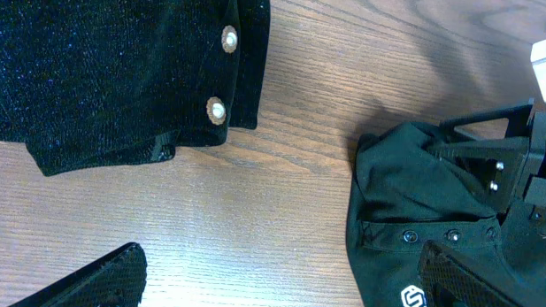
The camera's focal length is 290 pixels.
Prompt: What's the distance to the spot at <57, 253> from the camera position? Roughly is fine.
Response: 10 inches

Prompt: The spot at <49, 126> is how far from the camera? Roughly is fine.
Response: 9 inches

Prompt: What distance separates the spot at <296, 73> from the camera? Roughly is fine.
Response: 13 inches

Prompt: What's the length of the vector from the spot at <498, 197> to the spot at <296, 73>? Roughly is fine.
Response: 9 inches

